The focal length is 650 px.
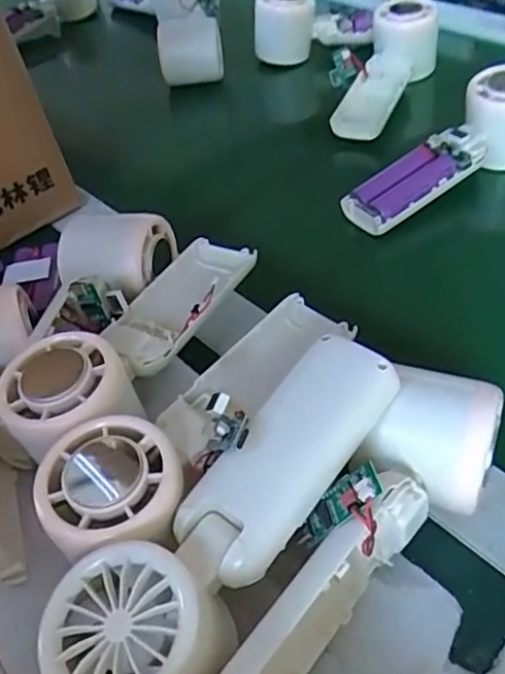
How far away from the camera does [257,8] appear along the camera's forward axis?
0.599 metres

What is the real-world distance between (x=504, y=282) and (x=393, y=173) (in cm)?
15.9

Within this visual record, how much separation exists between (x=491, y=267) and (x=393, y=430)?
298 millimetres

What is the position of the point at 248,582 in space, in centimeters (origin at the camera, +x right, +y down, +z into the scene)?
(-0.1, 8.9, 23.6)

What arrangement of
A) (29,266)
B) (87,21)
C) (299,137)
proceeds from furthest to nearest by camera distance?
1. (87,21)
2. (299,137)
3. (29,266)

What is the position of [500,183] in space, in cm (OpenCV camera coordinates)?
(18.2, -11.2, 47.1)

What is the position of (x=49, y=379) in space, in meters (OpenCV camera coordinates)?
(-0.088, 0.019, 0.283)

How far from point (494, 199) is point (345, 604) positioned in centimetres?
33.6

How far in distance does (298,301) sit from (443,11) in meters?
0.526

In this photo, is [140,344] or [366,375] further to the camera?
[140,344]

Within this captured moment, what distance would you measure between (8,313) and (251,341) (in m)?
0.135

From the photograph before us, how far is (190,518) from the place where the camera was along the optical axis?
245mm

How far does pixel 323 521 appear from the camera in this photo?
9.73 inches

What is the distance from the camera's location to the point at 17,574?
0.276 meters

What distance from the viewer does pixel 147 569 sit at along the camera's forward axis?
222 mm

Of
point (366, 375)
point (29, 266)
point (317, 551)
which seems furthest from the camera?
point (29, 266)

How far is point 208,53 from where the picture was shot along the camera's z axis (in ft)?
1.960

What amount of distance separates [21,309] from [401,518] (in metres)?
0.230

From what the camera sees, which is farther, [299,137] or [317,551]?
[299,137]

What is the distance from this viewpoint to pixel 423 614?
0.823 feet

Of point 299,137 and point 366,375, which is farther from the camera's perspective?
point 299,137

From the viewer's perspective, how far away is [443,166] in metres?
0.434

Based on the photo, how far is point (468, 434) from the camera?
0.847ft
